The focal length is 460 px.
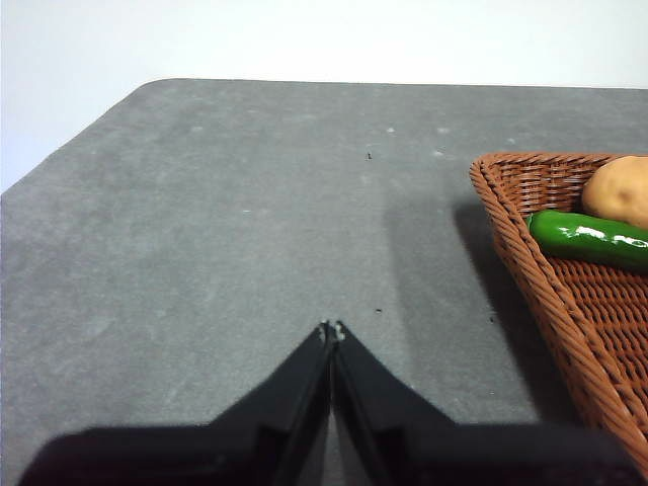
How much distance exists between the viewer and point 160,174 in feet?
1.493

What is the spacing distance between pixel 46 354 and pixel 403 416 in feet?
0.848

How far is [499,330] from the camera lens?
0.948 feet

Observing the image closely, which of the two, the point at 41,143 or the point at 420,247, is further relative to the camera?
the point at 41,143

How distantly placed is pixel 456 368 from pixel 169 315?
0.589 ft

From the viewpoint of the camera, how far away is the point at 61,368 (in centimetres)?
25.9

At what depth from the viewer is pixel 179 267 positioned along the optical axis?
335 mm

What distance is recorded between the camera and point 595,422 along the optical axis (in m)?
0.198

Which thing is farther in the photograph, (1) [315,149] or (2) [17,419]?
(1) [315,149]

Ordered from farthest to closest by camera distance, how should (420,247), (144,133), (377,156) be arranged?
1. (144,133)
2. (377,156)
3. (420,247)

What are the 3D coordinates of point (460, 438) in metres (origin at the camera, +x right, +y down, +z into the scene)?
(0.015, 0.023, 0.055)

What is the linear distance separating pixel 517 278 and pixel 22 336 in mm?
300

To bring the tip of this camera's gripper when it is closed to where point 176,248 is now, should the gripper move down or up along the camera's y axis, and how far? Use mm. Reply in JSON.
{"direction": "up", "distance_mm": 23}

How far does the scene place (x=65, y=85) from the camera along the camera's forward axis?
72.4cm

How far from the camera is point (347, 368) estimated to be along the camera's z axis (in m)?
0.101

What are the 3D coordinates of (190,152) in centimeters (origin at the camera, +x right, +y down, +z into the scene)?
(-15.2, -9.9, 50.0)

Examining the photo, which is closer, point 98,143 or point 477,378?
point 477,378

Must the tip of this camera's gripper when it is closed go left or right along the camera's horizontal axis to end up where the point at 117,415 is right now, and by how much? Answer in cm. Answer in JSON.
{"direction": "left", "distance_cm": 10.8}

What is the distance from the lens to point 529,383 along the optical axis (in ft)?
0.839

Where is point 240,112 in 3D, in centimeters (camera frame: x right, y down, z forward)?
(-11.9, -17.2, 60.5)

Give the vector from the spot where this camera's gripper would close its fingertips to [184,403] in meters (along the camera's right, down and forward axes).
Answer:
(-0.077, 0.057, 0.109)

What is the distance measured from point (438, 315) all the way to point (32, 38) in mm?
730

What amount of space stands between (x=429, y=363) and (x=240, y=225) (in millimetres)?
196

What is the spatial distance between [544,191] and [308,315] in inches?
8.45

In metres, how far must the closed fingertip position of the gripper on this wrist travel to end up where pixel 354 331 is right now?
0.157

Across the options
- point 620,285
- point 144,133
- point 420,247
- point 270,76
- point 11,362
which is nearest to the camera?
point 11,362

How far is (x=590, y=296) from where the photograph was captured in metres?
0.299
